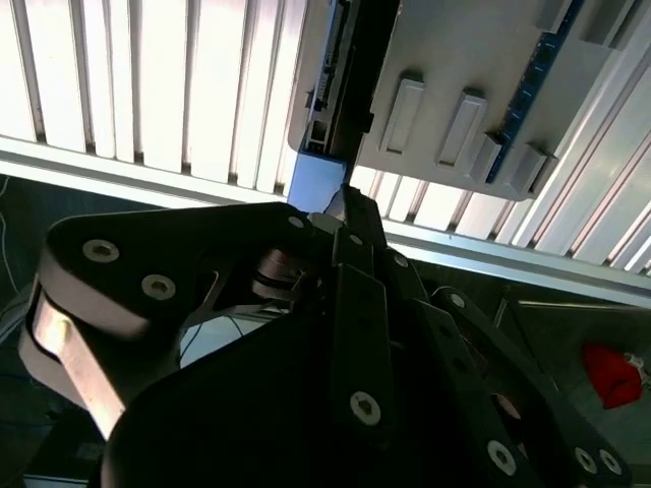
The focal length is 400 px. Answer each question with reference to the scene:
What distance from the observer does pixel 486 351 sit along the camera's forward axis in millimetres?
106

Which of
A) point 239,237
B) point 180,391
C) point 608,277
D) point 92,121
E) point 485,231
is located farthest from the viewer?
point 608,277

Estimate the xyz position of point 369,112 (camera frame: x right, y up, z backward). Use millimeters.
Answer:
(18, 51, -157)

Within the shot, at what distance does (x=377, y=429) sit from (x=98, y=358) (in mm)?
49

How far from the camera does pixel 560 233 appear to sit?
361 mm

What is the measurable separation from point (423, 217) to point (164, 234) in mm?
298

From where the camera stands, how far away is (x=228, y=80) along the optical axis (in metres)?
0.299

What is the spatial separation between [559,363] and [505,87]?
1459 millimetres

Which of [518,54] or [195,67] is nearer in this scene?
[518,54]

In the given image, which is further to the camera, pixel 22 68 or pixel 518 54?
pixel 22 68

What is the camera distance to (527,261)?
0.381m

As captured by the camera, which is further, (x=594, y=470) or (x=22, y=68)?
(x=22, y=68)

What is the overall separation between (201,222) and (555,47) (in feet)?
0.853

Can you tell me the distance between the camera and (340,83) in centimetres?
15.1

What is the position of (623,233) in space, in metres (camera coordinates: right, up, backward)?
(0.269, 0.008, -0.359)

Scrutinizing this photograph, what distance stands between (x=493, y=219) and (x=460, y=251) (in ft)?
0.142

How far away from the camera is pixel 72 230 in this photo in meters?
0.075

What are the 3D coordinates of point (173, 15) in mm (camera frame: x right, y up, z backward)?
(-104, 157, -276)

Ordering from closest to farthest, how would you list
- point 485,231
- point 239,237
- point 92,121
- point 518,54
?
point 239,237, point 518,54, point 92,121, point 485,231

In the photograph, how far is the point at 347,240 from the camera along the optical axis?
0.386 ft

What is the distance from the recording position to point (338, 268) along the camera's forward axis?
0.323ft

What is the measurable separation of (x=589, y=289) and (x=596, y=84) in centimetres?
20.4

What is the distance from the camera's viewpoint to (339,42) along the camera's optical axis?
5.67 inches
